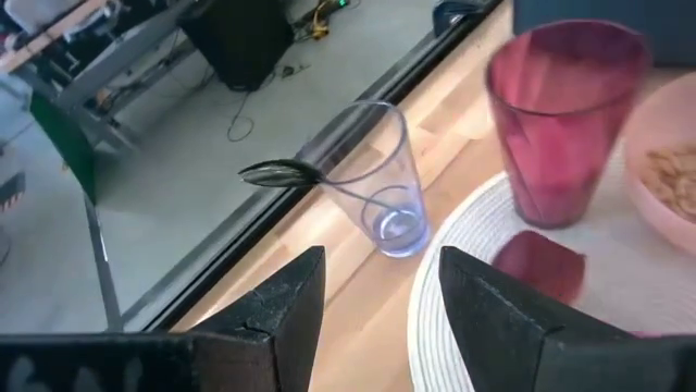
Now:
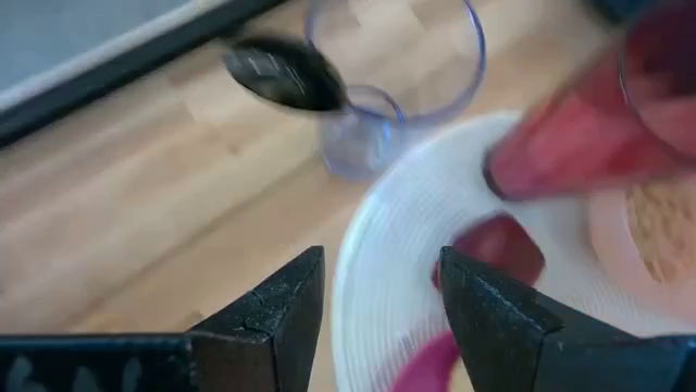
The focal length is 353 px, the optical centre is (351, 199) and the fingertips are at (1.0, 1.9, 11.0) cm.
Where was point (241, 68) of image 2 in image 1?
[253, 176]
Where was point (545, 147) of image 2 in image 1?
[526, 172]
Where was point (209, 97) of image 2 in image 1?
[299, 235]
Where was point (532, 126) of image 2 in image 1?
[514, 166]
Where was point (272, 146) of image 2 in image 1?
[343, 253]
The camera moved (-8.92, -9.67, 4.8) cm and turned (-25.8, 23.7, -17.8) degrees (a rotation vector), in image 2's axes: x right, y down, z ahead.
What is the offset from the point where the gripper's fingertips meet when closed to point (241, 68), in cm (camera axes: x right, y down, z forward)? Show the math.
Same point in image 1: (253, 176)
Lens distortion: small
Corrected for the turn = (253, 176) rotated by (25.8, -23.7, 17.8) degrees = (72, -110)
Parallax in y = -110 - 68 = -178 px
Pixels from centre = -110 - 199 = -309 px
Depth = (focal length * move down - pixels from centre * move ahead) / parallax = (353 * (-9.67) - (-309) * 4.8) / (-178) = (-3413.51 - (-1483.2)) / (-178) = -1930.31 / (-178) = 10.8 cm
Right of the camera = (x - centre x) * depth / focal length = (241 - 351) * 10.8 / 353 = -3.4 cm
Down from the camera = (y - centre y) * depth / focal length = (68 - 199) * 10.8 / 353 = -4.0 cm
From the fingertips = (right, down, depth) - fingertips = (-3.4, -4.0, 10.8) - (1.0, 1.9, 11.0) = (-4.4, -5.9, -0.2) cm
Would the fingertips close on that exact spot? no
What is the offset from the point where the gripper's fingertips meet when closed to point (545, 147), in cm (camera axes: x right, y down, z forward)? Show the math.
Same point in image 1: (526, 172)
Lens distortion: small
Corrected for the turn = (526, 172) rotated by (25.8, -23.7, 17.8) degrees = (402, 44)
Parallax in x = 402 - 545 = -143 px
Pixels from centre = 402 - 351 = 51 px
Depth = (focal length * move right - pixels from centre * move ahead) / parallax = (353 * (-8.92) - 51 * 4.8) / (-143) = (-3148.76 - 244.8) / (-143) = -3393.56 / (-143) = 23.7 cm
Right of the camera = (x - centre x) * depth / focal length = (545 - 351) * 23.7 / 353 = 13.0 cm
Down from the camera = (y - centre y) * depth / focal length = (147 - 199) * 23.7 / 353 = -3.5 cm
From the fingertips = (right, down, depth) - fingertips = (13.0, -3.5, 23.7) - (1.0, 1.9, 11.0) = (12.0, -5.4, 12.7) cm
Would the fingertips close on that exact spot? no
